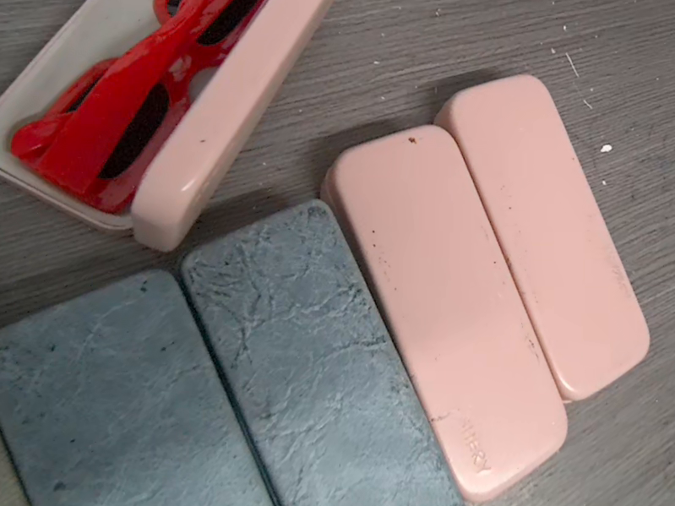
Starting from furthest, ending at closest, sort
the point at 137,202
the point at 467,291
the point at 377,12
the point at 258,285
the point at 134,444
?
the point at 377,12
the point at 467,291
the point at 258,285
the point at 134,444
the point at 137,202

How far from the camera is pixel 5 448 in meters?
0.205

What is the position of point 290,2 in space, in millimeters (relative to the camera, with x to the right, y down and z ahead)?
(-16, -86, 210)

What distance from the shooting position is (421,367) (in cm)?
24.9

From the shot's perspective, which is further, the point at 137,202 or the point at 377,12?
the point at 377,12

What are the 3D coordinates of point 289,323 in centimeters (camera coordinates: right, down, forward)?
(-1.7, 2.6, 23.6)

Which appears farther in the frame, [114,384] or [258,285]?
[258,285]

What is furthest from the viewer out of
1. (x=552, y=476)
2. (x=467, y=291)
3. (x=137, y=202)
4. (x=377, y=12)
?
(x=377, y=12)

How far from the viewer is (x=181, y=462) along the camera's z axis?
0.215 meters

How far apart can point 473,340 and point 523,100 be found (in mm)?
127

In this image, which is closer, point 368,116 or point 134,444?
point 134,444

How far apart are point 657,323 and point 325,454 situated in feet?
0.752

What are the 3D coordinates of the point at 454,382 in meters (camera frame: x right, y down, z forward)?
(0.054, 0.054, 0.252)

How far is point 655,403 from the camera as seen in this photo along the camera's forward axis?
31.6 cm

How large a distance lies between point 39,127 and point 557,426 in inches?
10.03

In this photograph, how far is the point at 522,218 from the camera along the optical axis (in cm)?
28.0

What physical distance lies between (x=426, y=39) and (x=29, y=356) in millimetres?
242

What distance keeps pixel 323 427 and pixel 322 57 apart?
0.582 feet

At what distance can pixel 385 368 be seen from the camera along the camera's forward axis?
240 millimetres

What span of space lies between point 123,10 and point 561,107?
9.78 inches

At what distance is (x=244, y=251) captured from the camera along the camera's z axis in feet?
0.782

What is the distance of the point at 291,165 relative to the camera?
286 millimetres

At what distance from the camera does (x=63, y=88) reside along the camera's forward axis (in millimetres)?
265
